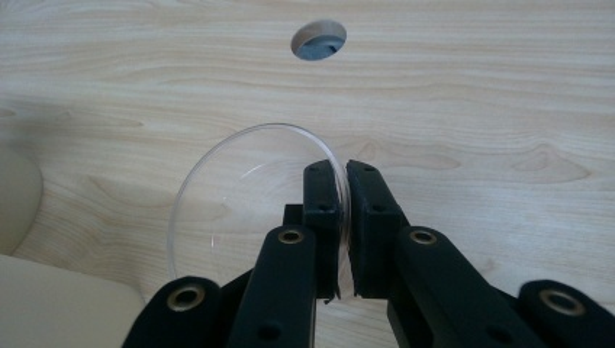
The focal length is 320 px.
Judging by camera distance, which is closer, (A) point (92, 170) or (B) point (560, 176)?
(B) point (560, 176)

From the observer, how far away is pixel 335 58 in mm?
261

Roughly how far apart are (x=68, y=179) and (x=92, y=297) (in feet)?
0.50

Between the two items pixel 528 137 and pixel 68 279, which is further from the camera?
pixel 528 137

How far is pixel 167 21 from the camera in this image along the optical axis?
34.9 cm

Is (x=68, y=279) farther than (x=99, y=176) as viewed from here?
No

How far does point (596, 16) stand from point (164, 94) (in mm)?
345

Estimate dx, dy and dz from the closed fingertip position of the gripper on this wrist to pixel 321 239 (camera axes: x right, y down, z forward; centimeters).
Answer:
(-0.5, 1.0, -3.2)

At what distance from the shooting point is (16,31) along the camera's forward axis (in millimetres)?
426

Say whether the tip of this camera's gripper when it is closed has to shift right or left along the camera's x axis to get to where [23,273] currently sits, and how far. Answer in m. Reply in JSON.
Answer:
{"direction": "left", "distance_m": 0.142}

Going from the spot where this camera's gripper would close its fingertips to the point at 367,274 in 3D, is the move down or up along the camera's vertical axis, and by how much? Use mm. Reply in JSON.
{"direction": "down", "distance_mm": 19}

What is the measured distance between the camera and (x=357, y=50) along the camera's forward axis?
0.26 meters

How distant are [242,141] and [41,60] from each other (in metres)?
0.37

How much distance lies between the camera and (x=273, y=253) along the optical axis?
0.225 ft

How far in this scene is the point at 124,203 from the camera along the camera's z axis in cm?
24.8

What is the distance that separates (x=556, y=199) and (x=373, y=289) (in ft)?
0.50

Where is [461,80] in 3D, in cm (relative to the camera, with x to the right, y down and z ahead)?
(11.0, -6.6, 22.3)

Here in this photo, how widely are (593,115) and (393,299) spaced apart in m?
0.20

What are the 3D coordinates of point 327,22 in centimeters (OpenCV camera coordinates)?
(1.8, -13.7, 28.4)

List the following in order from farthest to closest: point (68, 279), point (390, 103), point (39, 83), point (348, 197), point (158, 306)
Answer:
point (39, 83)
point (390, 103)
point (68, 279)
point (348, 197)
point (158, 306)

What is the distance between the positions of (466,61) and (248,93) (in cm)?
17.1

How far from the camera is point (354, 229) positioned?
0.09m

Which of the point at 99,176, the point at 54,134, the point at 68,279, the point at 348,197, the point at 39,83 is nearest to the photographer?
the point at 348,197

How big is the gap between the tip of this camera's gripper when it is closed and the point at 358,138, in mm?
117

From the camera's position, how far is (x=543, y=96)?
0.666ft

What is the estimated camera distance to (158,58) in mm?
321

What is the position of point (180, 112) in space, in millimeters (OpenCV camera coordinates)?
(-111, -54, 277)
